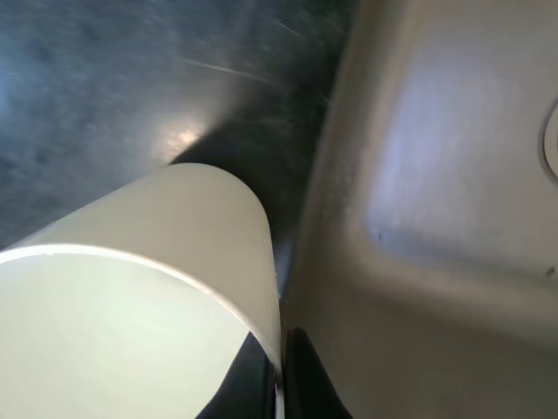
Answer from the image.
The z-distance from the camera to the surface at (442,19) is 119 mm.
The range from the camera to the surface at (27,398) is 99 mm.
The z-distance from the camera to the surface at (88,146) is 157 mm.
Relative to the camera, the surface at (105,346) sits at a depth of 120 mm.
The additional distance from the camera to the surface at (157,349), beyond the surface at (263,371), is 54 mm.
